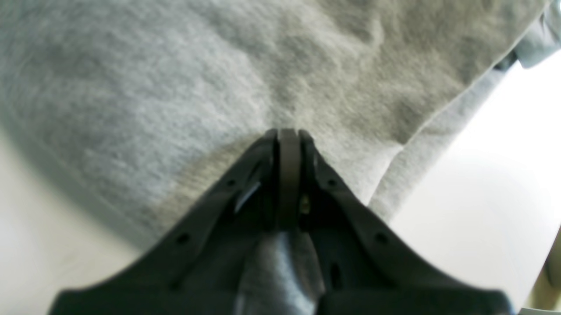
between the grey T-shirt located at <210, 78> and pixel <525, 234> which is further from camera -> pixel <525, 234>
I'm trying to tell which is farther from the camera, the white tabletop located at <481, 183> or pixel <367, 237>. -> white tabletop located at <481, 183>
please estimate depth for pixel <331, 59>
Measure in cm. Digits only. -> 13.0
what is distance of pixel <391, 76> to the camera
Measure in cm. Digits only. -> 14.1
what is distance between the white tabletop located at <481, 183> and the grey T-shirt located at <210, 78>
Measure in cm. Digits only. -> 16.9
Does the camera see pixel <385, 121> at a greater distance than pixel <19, 111>? -> Yep.
